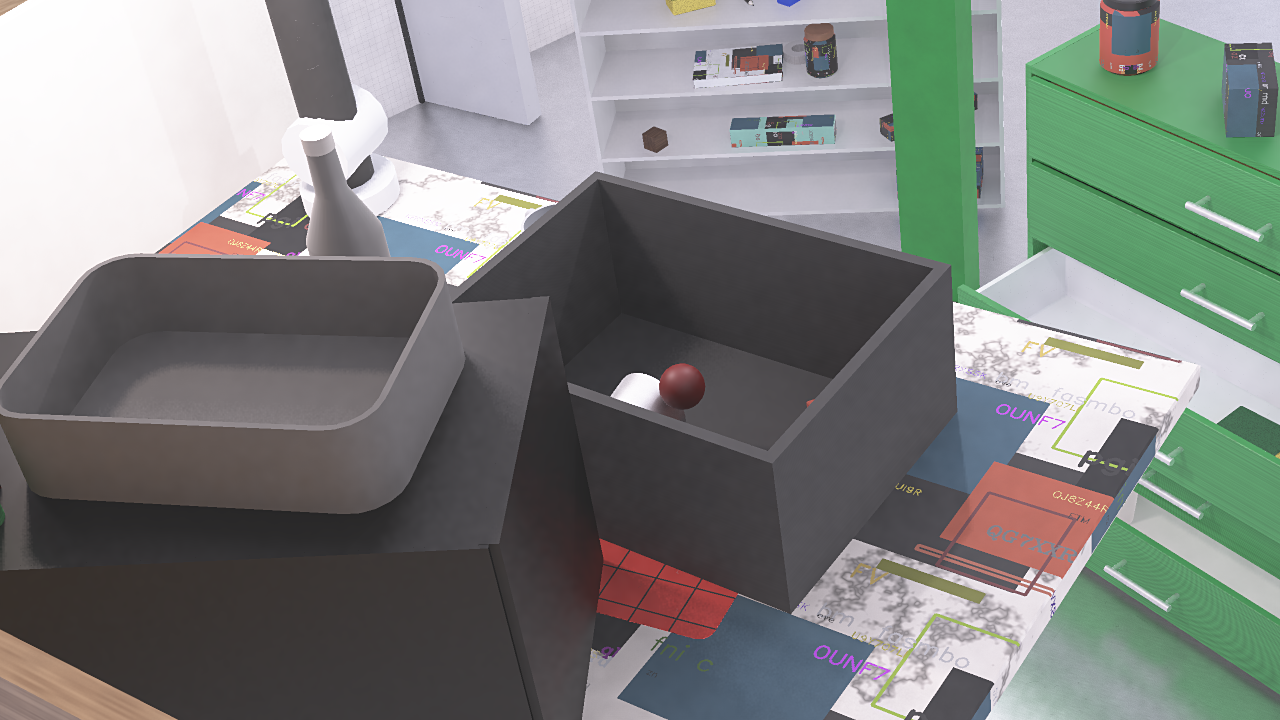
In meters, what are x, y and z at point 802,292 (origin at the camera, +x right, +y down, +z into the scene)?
(0.155, -0.065, 1.745)

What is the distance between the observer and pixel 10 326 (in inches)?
79.24

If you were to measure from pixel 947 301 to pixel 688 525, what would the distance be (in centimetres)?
31.5

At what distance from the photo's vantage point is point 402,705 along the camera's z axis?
1.340 m

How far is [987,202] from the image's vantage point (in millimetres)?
3666

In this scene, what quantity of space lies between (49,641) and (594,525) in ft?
1.572

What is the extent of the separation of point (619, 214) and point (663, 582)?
1.370 ft

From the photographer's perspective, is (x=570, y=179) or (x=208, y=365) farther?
(x=570, y=179)

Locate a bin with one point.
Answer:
(236, 370)

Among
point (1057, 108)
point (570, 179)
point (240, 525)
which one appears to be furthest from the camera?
point (570, 179)

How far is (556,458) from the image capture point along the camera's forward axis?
57.06 inches

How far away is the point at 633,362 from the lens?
6.089 ft

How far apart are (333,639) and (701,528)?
1.232 feet

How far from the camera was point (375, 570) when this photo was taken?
49.43 inches

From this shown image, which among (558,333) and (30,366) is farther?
(558,333)

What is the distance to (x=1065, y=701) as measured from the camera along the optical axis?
8.654 ft

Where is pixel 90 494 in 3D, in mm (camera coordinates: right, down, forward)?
(-401, 98, 1330)

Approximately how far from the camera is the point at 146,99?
82.34 inches
